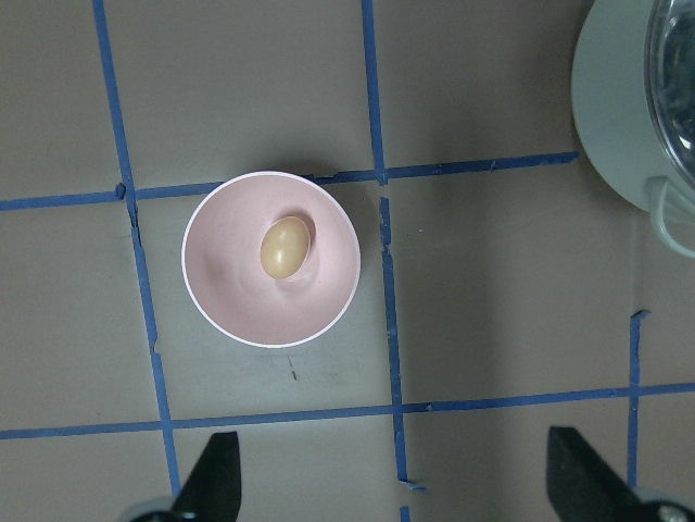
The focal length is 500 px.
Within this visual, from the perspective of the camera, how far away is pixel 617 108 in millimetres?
369

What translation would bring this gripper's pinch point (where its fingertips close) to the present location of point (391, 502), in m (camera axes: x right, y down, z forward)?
(0.031, 0.196, 0.371)

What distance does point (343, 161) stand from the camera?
0.47 metres

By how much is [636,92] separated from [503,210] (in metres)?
0.15

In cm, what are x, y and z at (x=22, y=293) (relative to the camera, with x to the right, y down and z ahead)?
(-32.3, 3.0, 49.5)

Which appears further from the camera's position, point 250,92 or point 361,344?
point 361,344

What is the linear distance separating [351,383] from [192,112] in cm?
30.0

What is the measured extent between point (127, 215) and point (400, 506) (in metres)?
0.41

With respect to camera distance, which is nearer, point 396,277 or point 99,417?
point 396,277

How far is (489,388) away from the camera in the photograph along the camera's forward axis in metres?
0.51

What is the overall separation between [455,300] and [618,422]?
0.21 m

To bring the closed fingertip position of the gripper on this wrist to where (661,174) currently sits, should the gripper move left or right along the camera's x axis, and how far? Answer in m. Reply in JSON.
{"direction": "right", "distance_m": 0.206}

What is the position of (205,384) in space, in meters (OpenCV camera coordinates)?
(-0.146, 0.123, 0.510)

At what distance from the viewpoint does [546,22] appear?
0.44m

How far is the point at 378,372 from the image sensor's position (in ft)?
1.66

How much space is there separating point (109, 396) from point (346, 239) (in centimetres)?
30.2

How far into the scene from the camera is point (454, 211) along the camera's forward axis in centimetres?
47.4

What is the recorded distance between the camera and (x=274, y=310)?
46.8 cm

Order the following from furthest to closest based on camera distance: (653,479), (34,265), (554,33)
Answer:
(653,479)
(34,265)
(554,33)

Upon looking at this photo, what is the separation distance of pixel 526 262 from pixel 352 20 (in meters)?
0.27

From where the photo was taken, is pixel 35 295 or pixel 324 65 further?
pixel 35 295

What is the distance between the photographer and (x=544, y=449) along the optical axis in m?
0.52

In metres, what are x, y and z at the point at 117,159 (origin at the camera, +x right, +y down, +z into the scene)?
(-0.217, -0.097, 0.470)

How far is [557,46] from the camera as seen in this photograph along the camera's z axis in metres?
0.45

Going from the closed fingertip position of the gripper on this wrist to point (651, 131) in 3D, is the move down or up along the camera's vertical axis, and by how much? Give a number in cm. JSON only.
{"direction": "up", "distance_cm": 14.7}

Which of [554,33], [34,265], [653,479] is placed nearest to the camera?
[554,33]

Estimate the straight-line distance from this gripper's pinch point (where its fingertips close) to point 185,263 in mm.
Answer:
302
